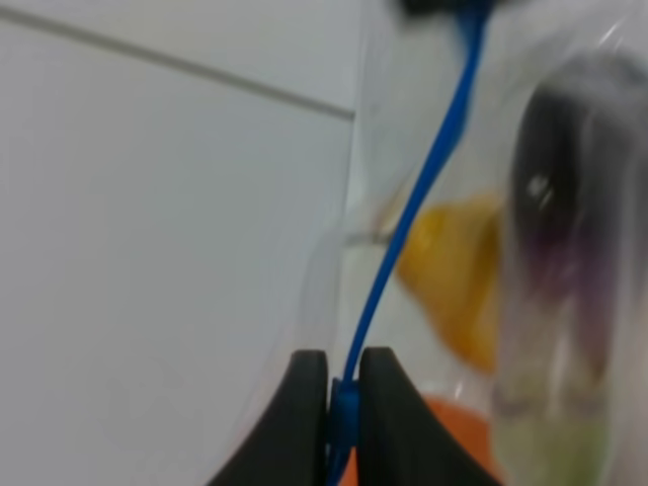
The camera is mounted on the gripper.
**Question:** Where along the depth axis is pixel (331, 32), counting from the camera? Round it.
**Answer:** Around 46 centimeters.

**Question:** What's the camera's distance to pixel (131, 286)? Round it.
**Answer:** Around 36 centimeters.

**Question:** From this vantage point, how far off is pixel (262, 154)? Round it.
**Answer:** Around 42 centimeters.

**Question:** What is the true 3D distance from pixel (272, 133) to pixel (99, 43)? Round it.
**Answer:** Around 12 centimeters.

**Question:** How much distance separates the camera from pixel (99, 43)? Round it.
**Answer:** Around 39 centimeters.

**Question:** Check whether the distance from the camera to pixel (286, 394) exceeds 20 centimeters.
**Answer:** No.

